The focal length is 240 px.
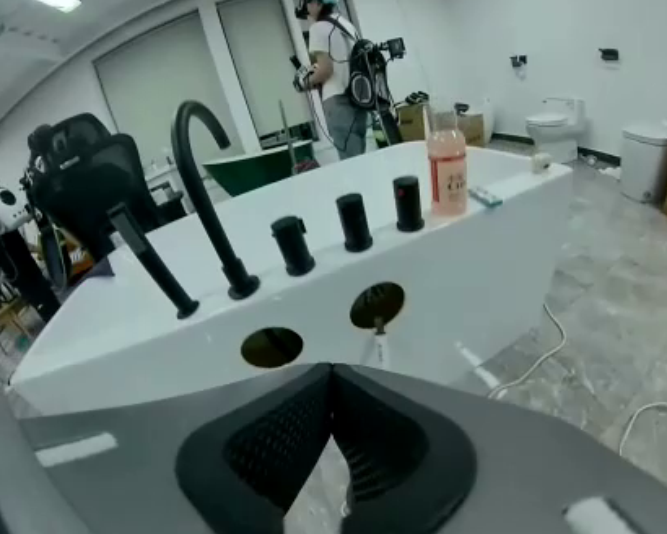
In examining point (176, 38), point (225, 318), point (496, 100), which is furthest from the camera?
point (496, 100)

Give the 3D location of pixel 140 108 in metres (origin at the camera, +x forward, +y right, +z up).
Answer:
(2.138, -2.354, 1.853)

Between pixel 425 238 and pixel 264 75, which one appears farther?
pixel 264 75

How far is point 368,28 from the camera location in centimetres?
214.4

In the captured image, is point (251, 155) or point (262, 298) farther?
point (251, 155)

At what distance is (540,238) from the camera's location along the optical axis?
18.73 inches

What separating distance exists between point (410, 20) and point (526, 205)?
3.458 meters

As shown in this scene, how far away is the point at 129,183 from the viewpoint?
0.802 m

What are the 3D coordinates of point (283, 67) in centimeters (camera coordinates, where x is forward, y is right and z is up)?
(238.1, -61.1, 240.0)

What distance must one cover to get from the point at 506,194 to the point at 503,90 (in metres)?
3.185

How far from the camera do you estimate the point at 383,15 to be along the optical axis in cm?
206.7

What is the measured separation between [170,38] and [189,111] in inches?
129.72

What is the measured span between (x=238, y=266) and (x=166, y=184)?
2679 millimetres

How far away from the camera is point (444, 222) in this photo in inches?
14.88

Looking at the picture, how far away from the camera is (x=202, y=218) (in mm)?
306

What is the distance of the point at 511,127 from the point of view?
7.737ft

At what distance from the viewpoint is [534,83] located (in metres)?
1.779

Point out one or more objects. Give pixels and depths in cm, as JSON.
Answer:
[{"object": "handle", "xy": [378, 341], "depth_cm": 43.4}]
